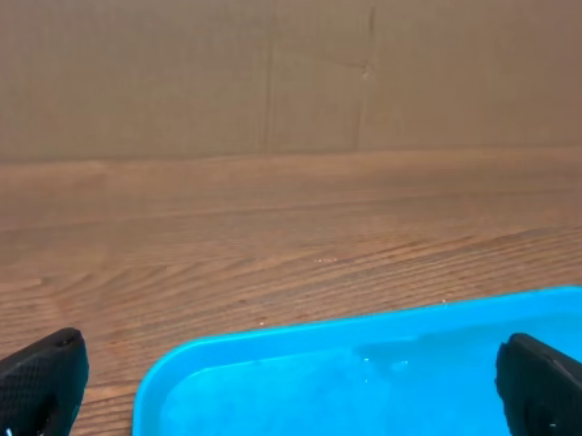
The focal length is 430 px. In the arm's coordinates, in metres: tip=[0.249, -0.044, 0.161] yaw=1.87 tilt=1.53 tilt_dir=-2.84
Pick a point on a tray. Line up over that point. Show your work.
Tray: at (389, 372)
Where the gripper would land: below the picture
Gap right in the picture ≈ 0.084 m
Gap up in the picture ≈ 0.141 m
Picture right, in the arm's axes = (cos(yaw), sin(yaw)) = (cos(1.87), sin(1.87)) = (-0.295, 0.956)
Picture up, in the arm's axes = (-sin(yaw), cos(yaw)) = (-0.956, -0.295)
Move = gap right · picture right + gap up · picture up = 0.084 · (-0.295, 0.956) + 0.141 · (-0.956, -0.295) = (-0.160, 0.039) m
New position = tip + move = (0.249, -0.044) + (-0.160, 0.039) = (0.089, -0.005) m
Distance to move = √((-0.160)² + 0.039²) = 0.165 m
Lined up already (within 0.02 m)? 0.165 ≥ 0.02, so no
